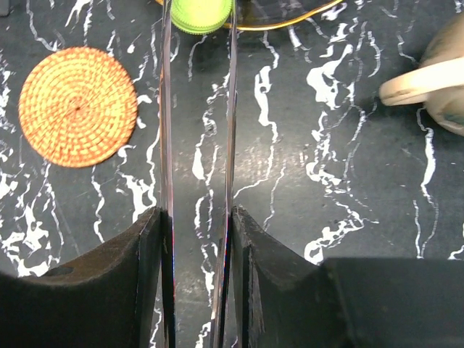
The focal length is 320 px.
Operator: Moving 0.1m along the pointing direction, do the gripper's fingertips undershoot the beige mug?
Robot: nope
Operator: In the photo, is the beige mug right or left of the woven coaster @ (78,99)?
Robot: right
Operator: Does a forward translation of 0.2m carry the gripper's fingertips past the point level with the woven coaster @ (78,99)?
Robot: yep
